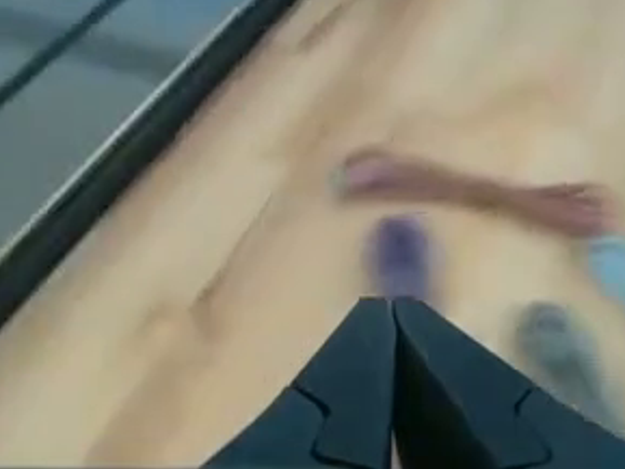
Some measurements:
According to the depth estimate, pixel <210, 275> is forty-one centimetres from the camera.
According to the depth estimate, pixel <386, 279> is thirty-seven centimetres from the camera.
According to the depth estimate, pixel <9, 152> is one hundred ninety-one centimetres from the camera.
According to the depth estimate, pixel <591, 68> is forty-eight centimetres from the camera.
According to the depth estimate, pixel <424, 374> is eight centimetres from the camera.
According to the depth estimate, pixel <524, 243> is thirty-nine centimetres from the camera.
